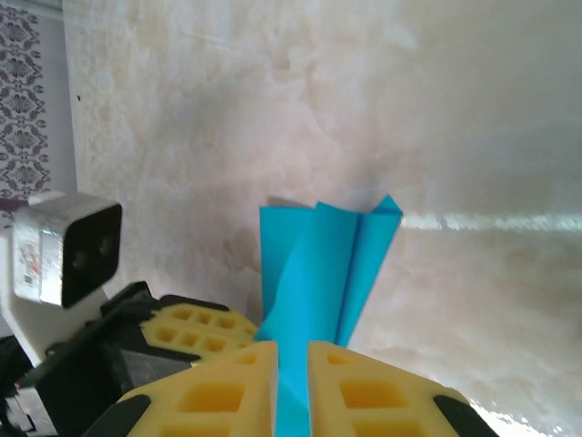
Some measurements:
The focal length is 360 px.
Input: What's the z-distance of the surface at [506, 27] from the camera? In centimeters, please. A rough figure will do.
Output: 10 centimeters.
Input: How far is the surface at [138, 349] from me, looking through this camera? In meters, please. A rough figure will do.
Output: 0.15 meters.
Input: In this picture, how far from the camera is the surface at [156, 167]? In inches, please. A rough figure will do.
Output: 13 inches.
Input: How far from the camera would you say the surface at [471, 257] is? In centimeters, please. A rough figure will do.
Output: 12 centimeters.
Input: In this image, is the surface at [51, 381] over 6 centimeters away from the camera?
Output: Yes.
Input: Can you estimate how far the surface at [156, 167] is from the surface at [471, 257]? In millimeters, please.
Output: 277 millimeters.
